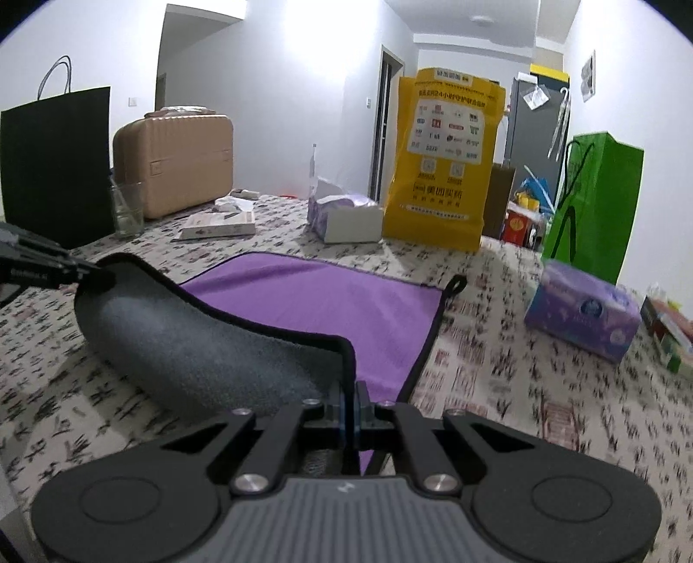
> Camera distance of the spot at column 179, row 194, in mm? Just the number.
636
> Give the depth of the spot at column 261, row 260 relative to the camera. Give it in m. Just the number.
0.423
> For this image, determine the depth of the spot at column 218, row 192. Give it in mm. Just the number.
753
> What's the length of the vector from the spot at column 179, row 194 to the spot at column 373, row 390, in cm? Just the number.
66.2
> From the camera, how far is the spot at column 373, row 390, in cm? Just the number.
23.0
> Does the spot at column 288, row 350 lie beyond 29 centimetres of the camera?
no
